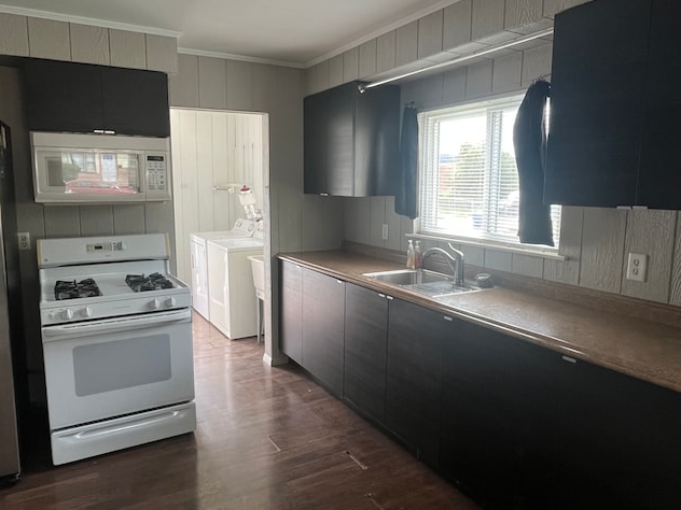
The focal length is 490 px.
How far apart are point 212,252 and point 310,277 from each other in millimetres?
1807

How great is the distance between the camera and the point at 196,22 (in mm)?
2874

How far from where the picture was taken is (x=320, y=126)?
12.0ft

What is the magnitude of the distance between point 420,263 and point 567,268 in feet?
3.29

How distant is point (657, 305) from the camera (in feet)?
6.62

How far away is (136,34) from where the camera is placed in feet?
9.79

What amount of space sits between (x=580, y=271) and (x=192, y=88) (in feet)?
9.12

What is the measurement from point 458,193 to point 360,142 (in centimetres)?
73

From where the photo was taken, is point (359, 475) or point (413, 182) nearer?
point (359, 475)

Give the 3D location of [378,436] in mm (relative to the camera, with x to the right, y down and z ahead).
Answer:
(223, 1058, 2882)

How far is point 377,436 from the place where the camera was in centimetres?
288

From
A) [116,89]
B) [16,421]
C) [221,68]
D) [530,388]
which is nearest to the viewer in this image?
[530,388]

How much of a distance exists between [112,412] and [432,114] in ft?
8.55

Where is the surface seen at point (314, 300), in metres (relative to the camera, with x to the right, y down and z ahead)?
(-0.18, 0.32, 3.42)

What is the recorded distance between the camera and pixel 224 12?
271 centimetres

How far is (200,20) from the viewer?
2.86 meters

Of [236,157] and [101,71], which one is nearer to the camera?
[101,71]

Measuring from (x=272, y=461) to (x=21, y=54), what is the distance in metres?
2.59

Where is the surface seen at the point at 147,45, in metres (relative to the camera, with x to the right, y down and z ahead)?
(-1.19, -1.29, 3.02)

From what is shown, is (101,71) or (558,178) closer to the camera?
(558,178)

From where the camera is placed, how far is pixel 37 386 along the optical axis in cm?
317

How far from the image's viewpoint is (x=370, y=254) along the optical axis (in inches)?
150

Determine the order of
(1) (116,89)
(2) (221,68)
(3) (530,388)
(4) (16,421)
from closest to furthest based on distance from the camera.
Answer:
(3) (530,388) → (4) (16,421) → (1) (116,89) → (2) (221,68)
